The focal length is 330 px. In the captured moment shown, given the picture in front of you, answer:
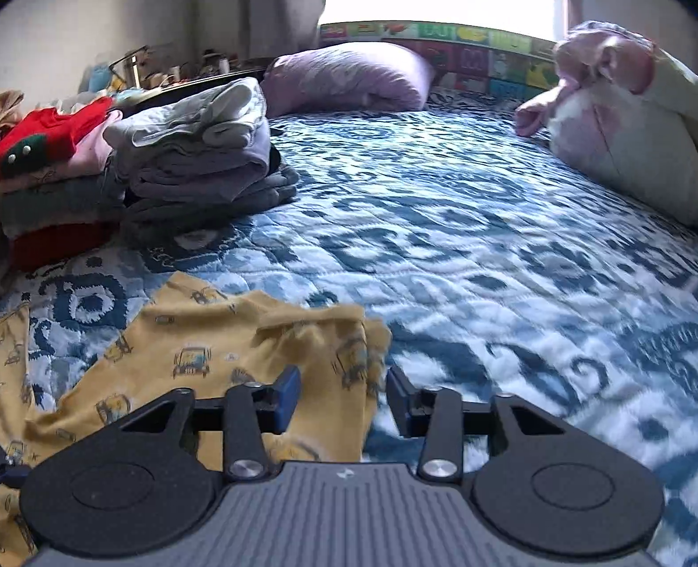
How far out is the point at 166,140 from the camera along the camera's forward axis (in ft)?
1.108

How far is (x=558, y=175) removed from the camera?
1.849 ft

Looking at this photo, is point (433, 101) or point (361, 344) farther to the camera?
point (433, 101)

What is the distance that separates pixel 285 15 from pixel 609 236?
1.750m

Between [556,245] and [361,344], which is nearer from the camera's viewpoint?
[361,344]

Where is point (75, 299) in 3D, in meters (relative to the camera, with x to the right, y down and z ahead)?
(-0.308, 0.014, 0.279)

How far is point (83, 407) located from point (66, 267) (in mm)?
283

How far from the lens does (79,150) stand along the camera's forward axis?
1.023ft

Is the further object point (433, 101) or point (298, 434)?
point (433, 101)

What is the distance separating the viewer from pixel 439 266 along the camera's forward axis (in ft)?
1.013

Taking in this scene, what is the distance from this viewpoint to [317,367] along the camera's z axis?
0.648ft

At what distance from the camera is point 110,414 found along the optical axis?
174mm

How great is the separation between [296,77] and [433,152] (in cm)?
71.6

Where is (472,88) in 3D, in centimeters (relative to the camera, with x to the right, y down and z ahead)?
(58.3, -92.4, 129.4)

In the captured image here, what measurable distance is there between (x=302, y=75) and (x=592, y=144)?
958 mm

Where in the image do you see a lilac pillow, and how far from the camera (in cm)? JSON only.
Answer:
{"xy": [347, 80], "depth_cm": 96.8}

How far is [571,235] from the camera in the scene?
35.6 centimetres

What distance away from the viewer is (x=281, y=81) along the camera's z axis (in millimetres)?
1062
